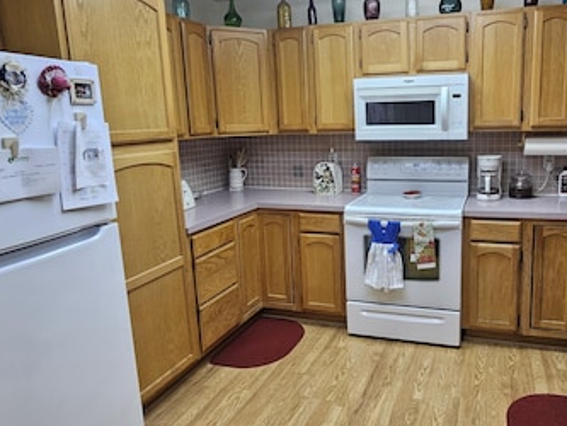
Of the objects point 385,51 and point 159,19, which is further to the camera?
point 385,51

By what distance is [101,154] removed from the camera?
66.0 inches

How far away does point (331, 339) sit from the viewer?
2901mm

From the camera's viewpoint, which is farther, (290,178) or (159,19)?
(290,178)

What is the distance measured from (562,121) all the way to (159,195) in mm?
2246

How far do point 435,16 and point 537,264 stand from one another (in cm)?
160

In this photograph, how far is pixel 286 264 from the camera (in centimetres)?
309

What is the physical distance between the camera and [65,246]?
5.15 ft

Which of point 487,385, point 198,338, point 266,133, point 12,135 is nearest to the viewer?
point 12,135

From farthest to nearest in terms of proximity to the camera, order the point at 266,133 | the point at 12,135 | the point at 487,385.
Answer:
1. the point at 266,133
2. the point at 487,385
3. the point at 12,135

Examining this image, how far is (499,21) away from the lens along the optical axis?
7.89 feet

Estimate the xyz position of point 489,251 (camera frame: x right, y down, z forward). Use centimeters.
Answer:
(121, 23, 246)

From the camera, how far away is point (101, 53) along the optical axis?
1.95m

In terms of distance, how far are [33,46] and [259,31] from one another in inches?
60.7

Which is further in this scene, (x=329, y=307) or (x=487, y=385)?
(x=329, y=307)

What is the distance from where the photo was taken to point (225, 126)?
3.13 metres

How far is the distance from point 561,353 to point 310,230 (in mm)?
1704

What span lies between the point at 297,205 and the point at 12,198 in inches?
69.7

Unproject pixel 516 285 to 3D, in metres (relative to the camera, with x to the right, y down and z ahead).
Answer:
(1.38, 0.43, 2.45)

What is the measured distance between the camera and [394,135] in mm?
2750

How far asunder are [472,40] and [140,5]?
1785mm

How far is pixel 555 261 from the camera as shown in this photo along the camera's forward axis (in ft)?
7.60

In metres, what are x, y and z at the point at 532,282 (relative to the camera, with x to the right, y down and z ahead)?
(1.45, 0.41, 2.40)
